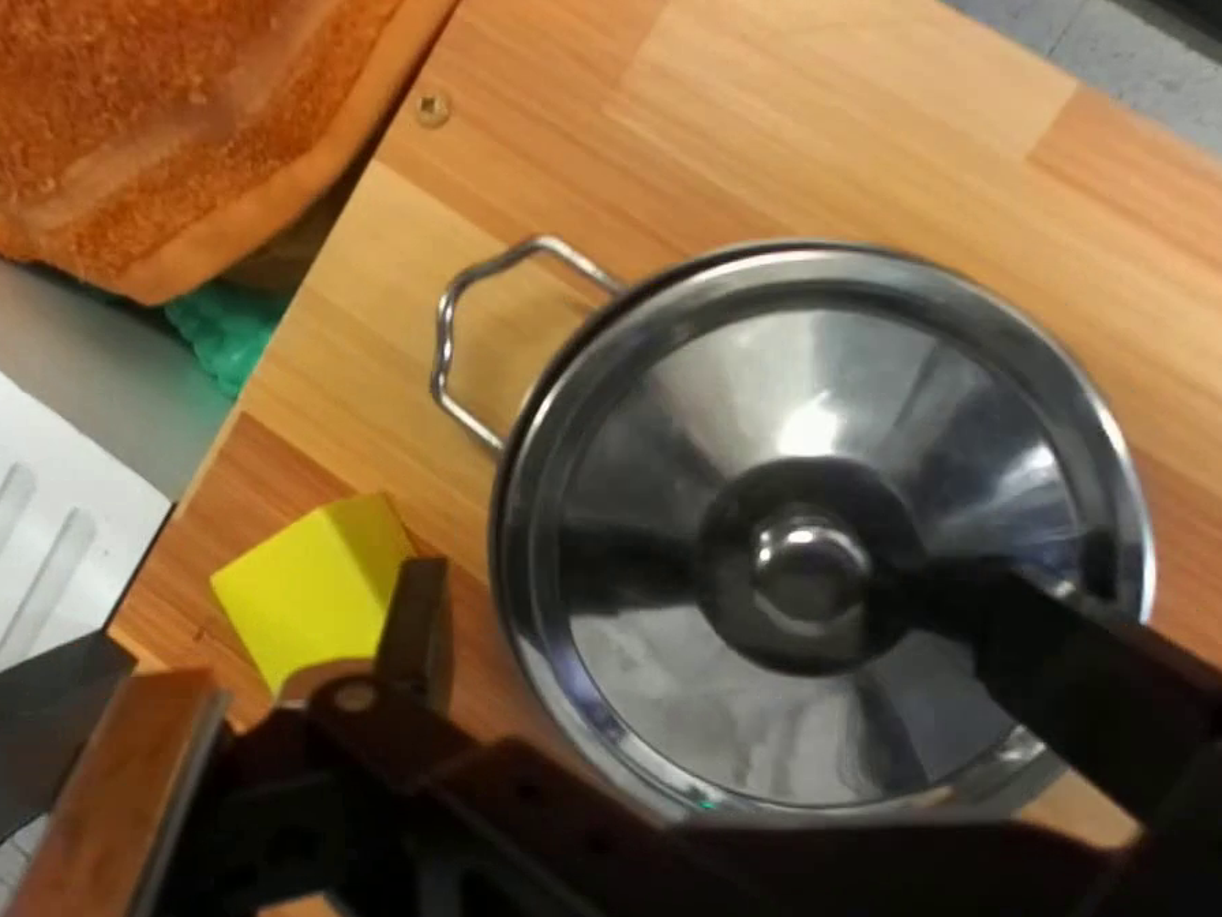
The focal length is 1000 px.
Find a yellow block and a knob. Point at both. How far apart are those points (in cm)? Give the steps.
Yellow block: at (318, 579), depth: about 18.6 cm
Knob: at (810, 571), depth: about 17.1 cm
Difference in the image plane: about 8.8 cm
Depth difference = 18.6 - 17.1 = 1.5 cm
Distance = sqrt(difference in the image plane^2 + depth difference^2) = sqrt(8.8^2 + 1.5^2) = 8.9 cm
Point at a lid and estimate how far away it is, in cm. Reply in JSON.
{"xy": [728, 408], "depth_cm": 17.0}
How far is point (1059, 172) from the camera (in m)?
0.186
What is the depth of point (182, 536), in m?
0.226
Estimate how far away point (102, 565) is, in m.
0.231
